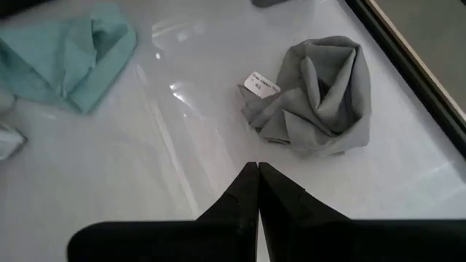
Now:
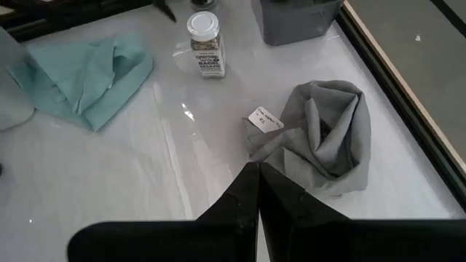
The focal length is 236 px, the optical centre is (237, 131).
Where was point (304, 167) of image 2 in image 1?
[306, 127]
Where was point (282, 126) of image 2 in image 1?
[278, 90]
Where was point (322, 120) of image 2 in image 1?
[319, 78]
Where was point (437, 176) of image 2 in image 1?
[437, 125]
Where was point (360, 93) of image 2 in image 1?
[358, 46]
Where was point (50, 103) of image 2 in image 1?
[31, 90]
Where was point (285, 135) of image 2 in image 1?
[283, 97]
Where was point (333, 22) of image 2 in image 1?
out of view
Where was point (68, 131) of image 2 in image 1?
[56, 117]
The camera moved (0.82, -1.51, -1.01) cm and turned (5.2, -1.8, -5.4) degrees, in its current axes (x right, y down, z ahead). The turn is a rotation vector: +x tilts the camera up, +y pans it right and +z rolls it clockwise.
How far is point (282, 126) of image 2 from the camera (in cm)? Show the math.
In image 1: (278, 90)
Lens distortion: small
With the camera's turn undone = (278, 90) rotated by (-5.2, 1.8, 5.4) degrees = (288, 116)
Shift in y = 116 - 126 = -10 px
Pixels from centre = 116 - 131 = -15 px
Depth = (focal length * move down - pixels from centre * move ahead) / shift = (236 * (-1.51) - (-15) * (-1.01)) / (-10) = (-356.36 - 15.15) / (-10) = -371.51 / (-10) = 37.2 cm
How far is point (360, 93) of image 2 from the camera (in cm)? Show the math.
In image 1: (358, 46)
Lens distortion: small
With the camera's turn undone = (358, 46) rotated by (-5.2, 1.8, 5.4) degrees = (371, 80)
Shift in y = 80 - 93 = -13 px
Pixels from centre = 80 - 131 = -51 px
Depth = (focal length * move down - pixels from centre * move ahead) / shift = (236 * (-1.51) - (-51) * (-1.01)) / (-13) = (-356.36 - 51.51) / (-13) = -407.87 / (-13) = 31.4 cm
